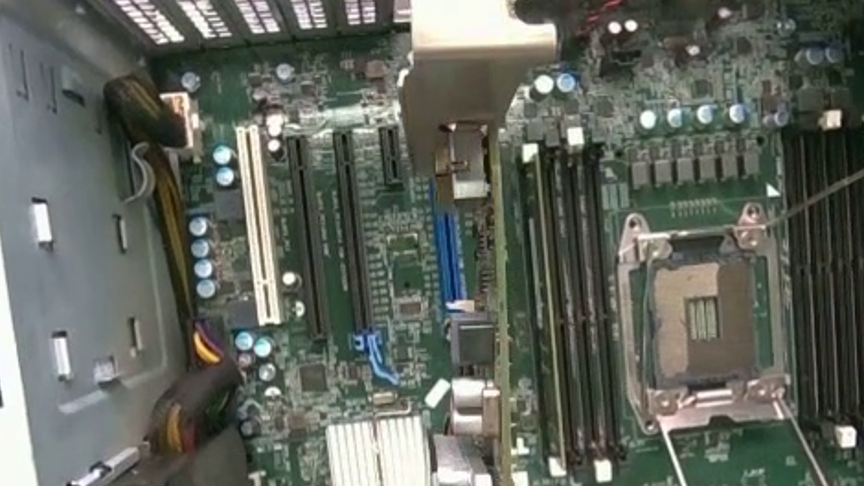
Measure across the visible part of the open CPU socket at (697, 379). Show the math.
Real span ≈ 7.8 cm
Endpoints: (629, 395), (787, 359)
Span in the image = √((787 − 629)² + (395 − 359)²) = 162 px
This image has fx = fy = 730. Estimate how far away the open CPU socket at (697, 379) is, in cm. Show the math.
Depth = focal length × real span / span in the image = 730 × 7.8 / 162 = 35.1 cm
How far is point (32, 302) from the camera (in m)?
0.194
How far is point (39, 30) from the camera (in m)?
0.215
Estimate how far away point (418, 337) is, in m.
0.331
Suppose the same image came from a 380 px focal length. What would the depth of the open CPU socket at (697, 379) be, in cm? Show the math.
Depth = focal length × real span / span in the image = 380 × 7.8 / 162 = 18.3 cm
